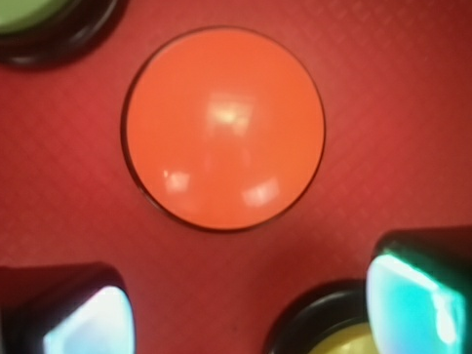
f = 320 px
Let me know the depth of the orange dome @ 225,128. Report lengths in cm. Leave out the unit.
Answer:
11.8
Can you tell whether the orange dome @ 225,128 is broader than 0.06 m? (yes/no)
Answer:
Yes
